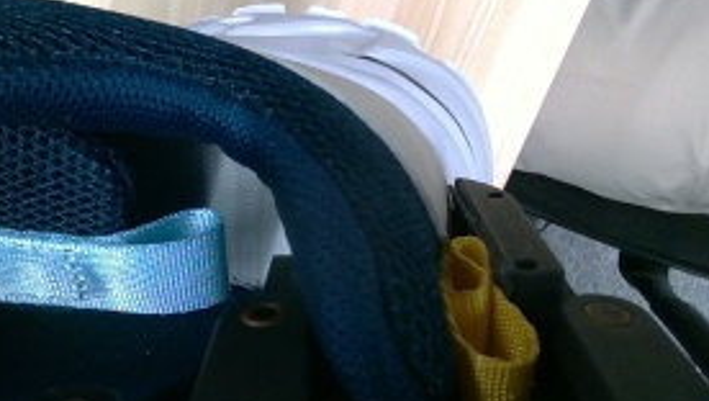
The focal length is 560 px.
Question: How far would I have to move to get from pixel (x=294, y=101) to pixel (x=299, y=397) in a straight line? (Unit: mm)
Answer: roughly 39 millimetres

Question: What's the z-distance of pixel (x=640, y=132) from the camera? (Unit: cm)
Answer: roughly 44.6 centimetres

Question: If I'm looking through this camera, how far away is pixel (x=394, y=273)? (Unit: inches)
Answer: roughly 2.8 inches

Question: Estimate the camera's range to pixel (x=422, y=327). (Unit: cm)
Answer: roughly 7.1 centimetres

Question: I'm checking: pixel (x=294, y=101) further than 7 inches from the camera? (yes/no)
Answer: no

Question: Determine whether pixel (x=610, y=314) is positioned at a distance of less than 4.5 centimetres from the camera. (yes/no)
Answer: no

